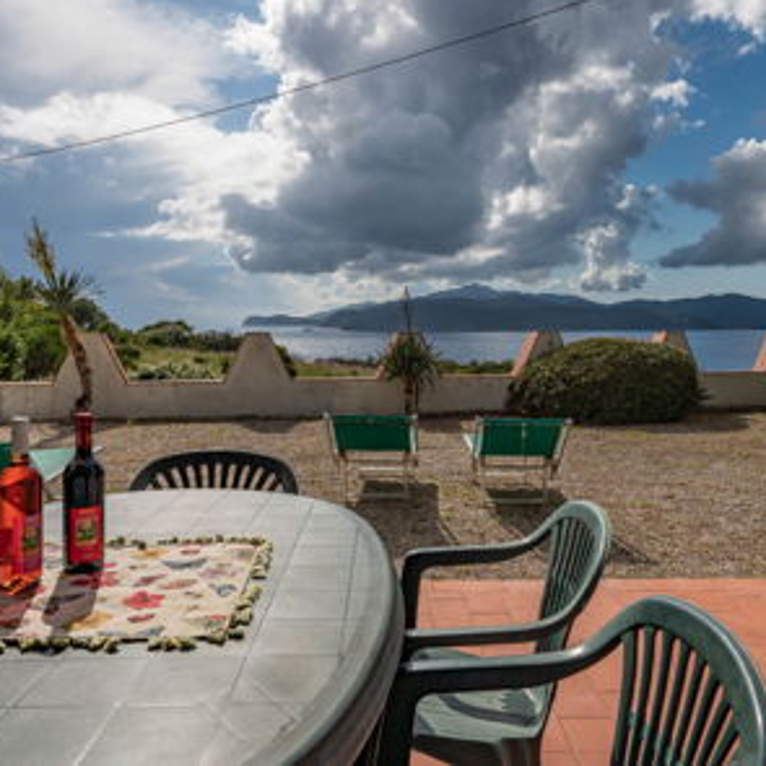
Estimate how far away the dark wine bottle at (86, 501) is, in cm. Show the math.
Endpoints: (83, 409), (83, 573)
Physical size ≈ 37.9 cm
Apparent size = 573 - 409 = 164 px
Focal length ≈ 660 px
Depth = focal length · physical size / apparent size = 660 · 37.9 / 164 = 152.5 cm
